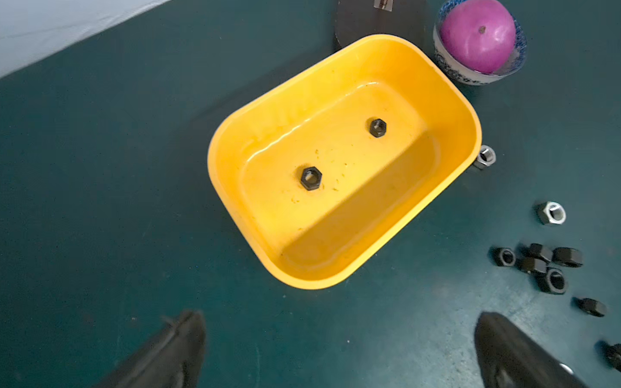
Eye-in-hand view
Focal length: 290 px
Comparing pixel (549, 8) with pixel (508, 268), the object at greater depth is pixel (549, 8).
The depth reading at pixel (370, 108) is 34cm.
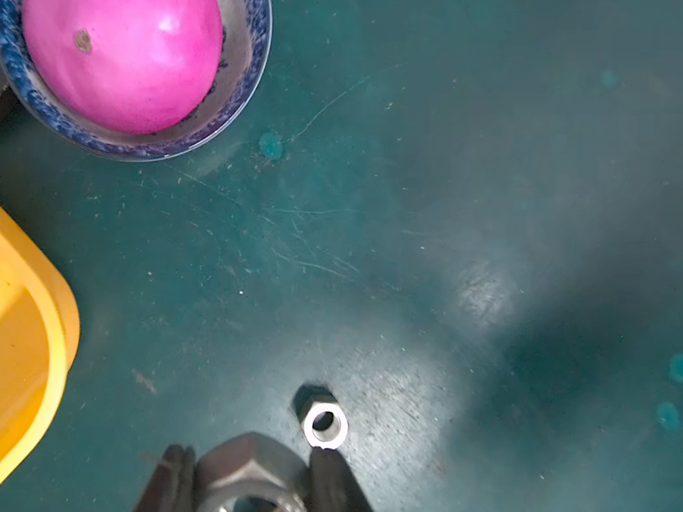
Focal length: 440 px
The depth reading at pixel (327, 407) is 24cm.
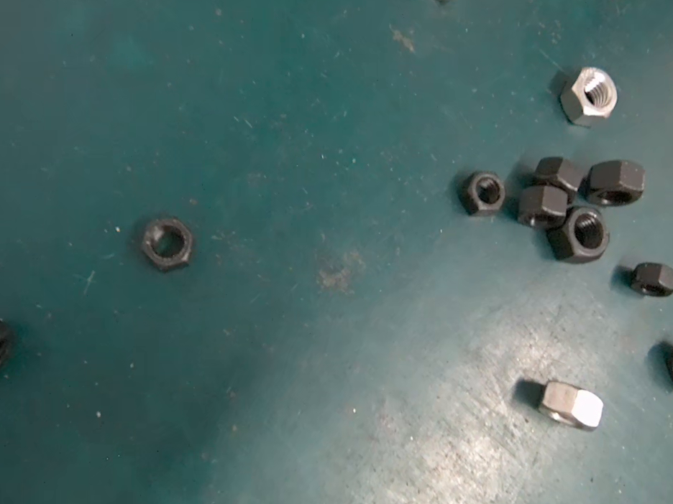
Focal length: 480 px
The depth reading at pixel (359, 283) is 21cm.
